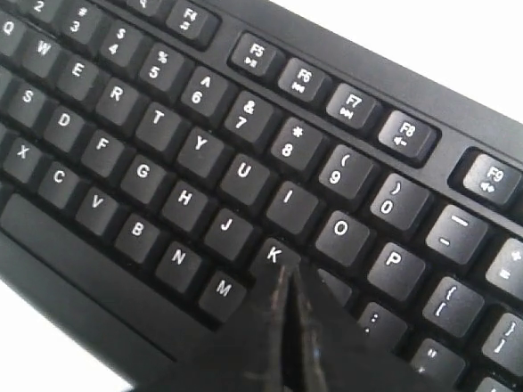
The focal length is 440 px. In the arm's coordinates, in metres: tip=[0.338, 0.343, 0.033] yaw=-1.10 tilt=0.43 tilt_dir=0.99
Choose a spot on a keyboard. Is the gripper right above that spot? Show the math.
Keyboard: at (191, 144)
Where the gripper would land: (304, 300)
Gap right in the picture ≈ -0.042 m
Gap up in the picture ≈ 0.052 m
Picture right, in the arm's axes = (cos(yaw), sin(yaw)) = (cos(-1.10), sin(-1.10)) = (0.454, -0.891)
Picture up, in the arm's axes = (-sin(yaw), cos(yaw)) = (0.891, 0.454)
Move = gap right × picture right + gap up × picture up = -0.042 × (0.454, -0.891) + 0.052 × (0.891, 0.454) = (0.027, 0.061) m
Goal = tip + move = (0.338, 0.343) + (0.027, 0.061) = (0.365, 0.404) m
Length of the move = √(0.027² + 0.061²) = 0.067 m
Lined up (within 0.02 m)? 0.067 ≥ 0.02, so no
